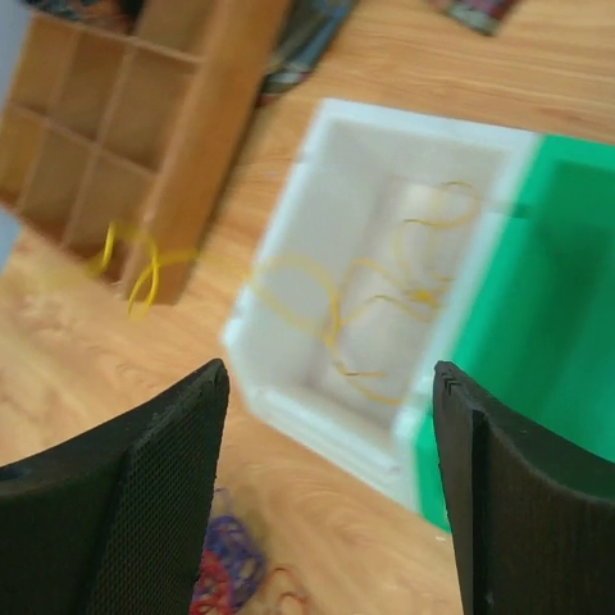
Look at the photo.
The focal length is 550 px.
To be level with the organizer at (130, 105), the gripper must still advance 30.9 centimetres.
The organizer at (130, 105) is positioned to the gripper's left.
